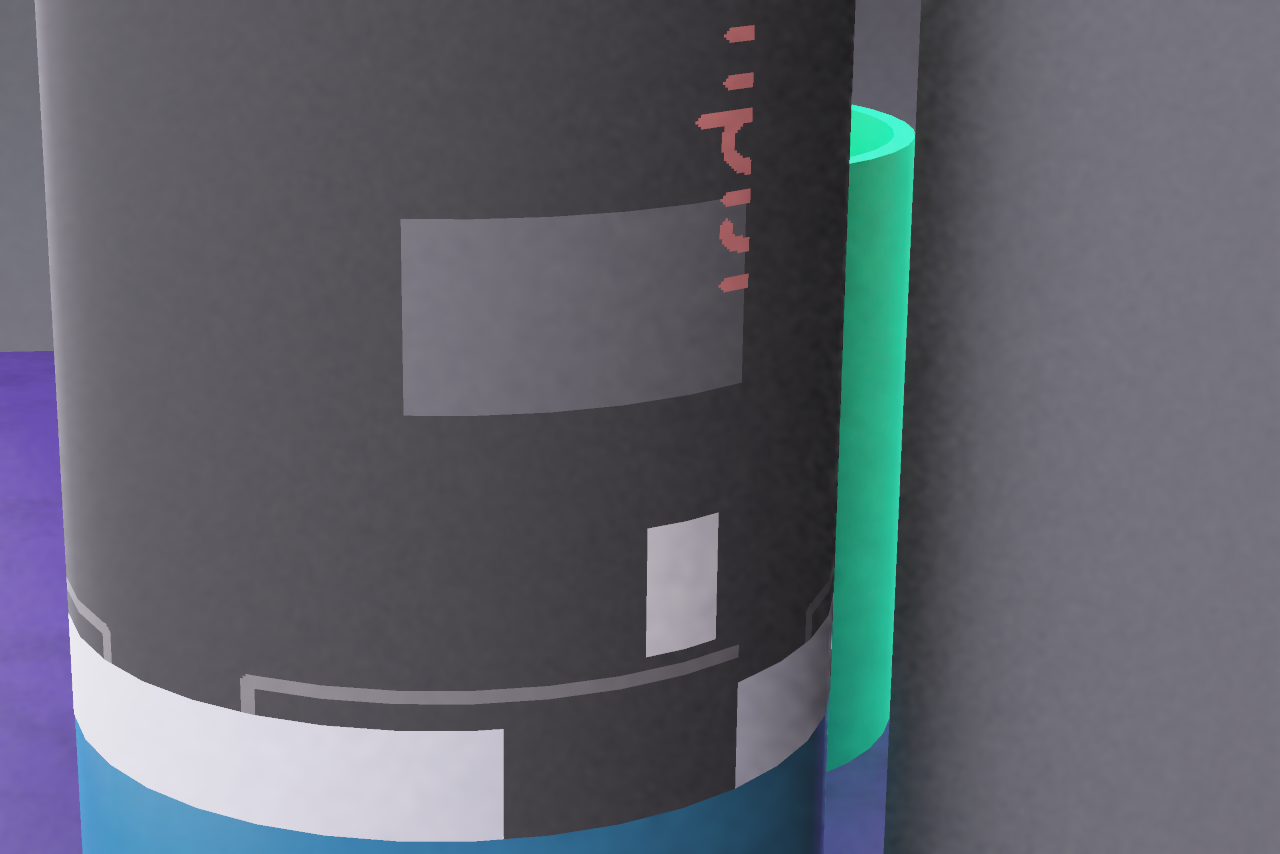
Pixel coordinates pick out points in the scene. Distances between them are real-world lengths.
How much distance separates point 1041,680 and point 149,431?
0.09 meters

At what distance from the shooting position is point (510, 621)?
0.837ft

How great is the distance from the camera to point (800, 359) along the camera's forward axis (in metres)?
0.27

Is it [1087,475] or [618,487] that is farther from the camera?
[618,487]

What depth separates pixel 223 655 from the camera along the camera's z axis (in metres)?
0.26

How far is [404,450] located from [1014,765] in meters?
0.07

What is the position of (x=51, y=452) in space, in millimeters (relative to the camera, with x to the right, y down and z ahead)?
(-118, 5, 517)

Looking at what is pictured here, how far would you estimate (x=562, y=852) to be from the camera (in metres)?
0.26

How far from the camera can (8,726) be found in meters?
0.39

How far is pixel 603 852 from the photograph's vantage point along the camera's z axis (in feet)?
0.87

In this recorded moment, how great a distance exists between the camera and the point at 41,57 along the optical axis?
10.51 inches

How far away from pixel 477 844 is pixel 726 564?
3.8cm

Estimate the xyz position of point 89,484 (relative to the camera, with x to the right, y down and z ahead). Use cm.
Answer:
(-5.8, 0.6, 27.0)

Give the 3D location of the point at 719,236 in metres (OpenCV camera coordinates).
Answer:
(0.008, -0.019, 0.254)

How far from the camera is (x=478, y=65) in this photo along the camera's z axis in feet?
0.78

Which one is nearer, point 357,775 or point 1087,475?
point 1087,475

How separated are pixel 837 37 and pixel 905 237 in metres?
0.10

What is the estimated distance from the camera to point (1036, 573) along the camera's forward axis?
233 mm

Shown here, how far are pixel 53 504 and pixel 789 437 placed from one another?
25.1cm
